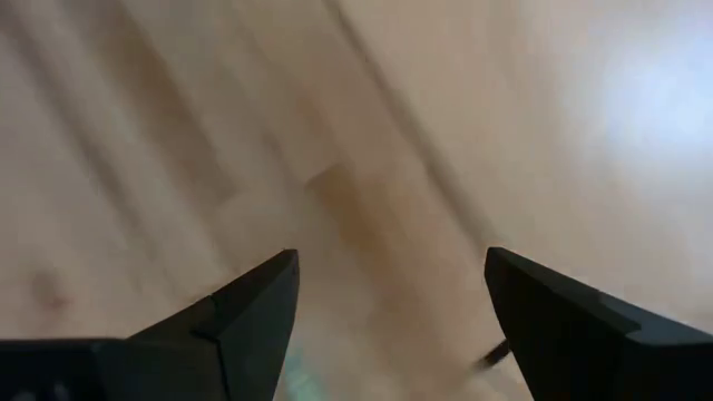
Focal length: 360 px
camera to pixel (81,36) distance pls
roughly 0.271 meters

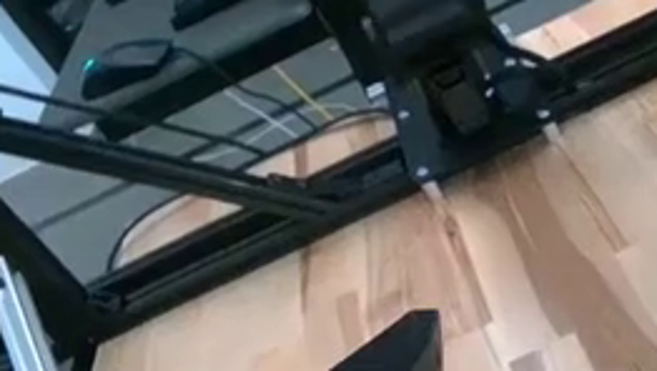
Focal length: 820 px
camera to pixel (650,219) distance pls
roughly 0.502 meters

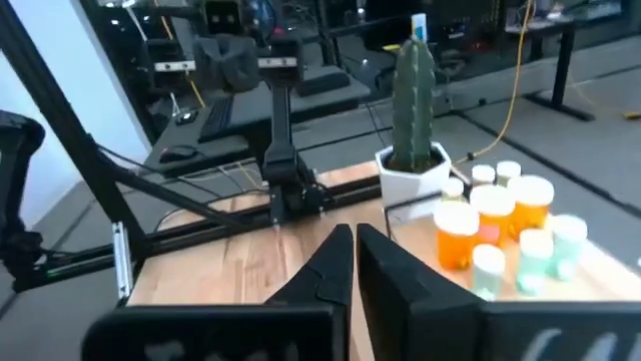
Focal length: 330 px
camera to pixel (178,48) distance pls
roughly 0.376 meters

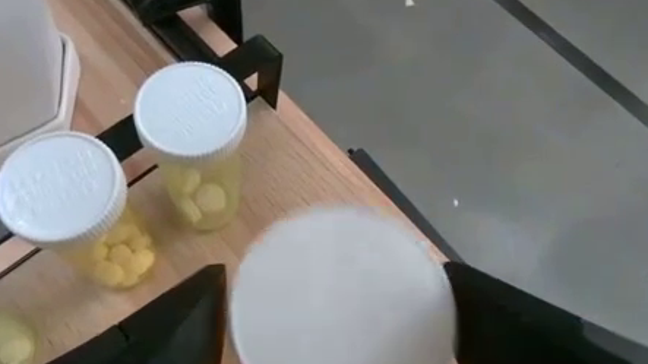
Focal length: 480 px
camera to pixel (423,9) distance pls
roughly 1.558 meters

